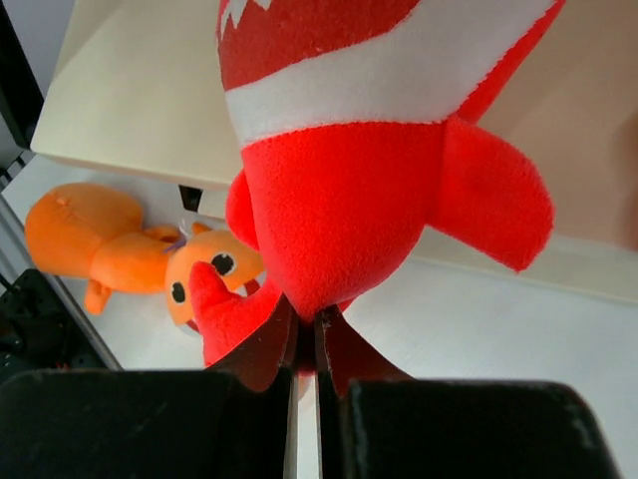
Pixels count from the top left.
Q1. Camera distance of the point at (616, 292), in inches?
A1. 13.9in

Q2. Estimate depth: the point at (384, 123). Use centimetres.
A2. 11.0cm

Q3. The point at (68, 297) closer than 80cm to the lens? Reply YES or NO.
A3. YES

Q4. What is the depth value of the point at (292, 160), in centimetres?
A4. 11.7cm

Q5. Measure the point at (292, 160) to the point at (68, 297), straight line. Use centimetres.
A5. 50.5cm

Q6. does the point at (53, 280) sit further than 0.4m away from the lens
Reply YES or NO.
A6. YES

